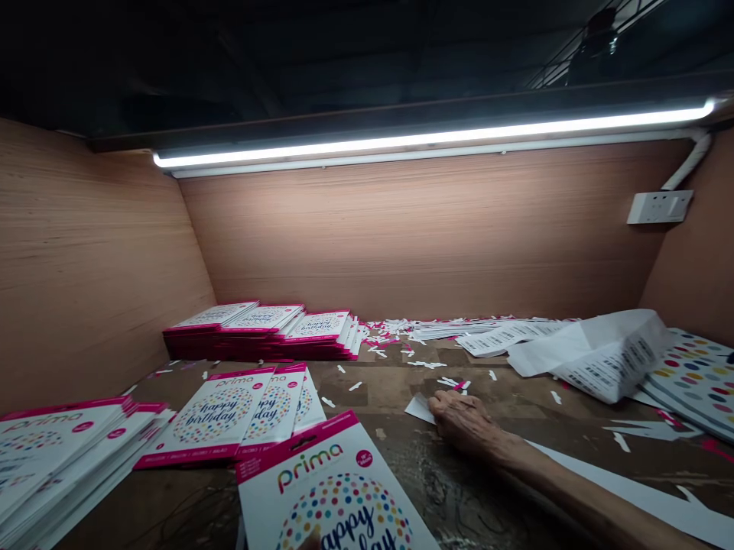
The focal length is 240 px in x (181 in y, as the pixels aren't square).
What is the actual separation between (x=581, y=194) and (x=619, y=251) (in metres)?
0.23

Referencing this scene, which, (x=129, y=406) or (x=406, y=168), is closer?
(x=129, y=406)

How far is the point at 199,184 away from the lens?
58.9 centimetres

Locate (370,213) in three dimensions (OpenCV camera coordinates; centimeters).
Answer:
(0.8, -20.9, 61.4)

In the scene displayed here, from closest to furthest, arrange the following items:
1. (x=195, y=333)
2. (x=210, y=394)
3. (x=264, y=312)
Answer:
(x=210, y=394) → (x=195, y=333) → (x=264, y=312)

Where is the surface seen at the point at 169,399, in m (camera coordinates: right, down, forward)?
(-0.368, 0.308, 0.433)

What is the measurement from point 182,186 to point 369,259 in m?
0.54

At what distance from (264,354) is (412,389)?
0.33 meters

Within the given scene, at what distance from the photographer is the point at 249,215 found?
61.5 cm

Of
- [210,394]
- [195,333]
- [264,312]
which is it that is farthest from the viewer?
[264,312]

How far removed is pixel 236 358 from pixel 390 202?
61.8 cm

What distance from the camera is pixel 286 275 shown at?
2.213 ft

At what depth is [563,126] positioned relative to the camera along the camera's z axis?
50.9 cm

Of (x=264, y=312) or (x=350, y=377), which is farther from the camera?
(x=264, y=312)

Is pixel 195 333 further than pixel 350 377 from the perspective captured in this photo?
Yes

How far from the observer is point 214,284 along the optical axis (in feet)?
2.31

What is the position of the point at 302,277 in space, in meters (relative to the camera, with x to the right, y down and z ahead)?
(-0.186, 0.011, 0.677)

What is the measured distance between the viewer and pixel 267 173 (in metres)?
0.58

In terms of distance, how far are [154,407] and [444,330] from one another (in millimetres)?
615

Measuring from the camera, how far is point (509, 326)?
621 millimetres

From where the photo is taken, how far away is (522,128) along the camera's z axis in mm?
509

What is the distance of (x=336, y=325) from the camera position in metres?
0.60

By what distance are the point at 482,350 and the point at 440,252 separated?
1.055ft
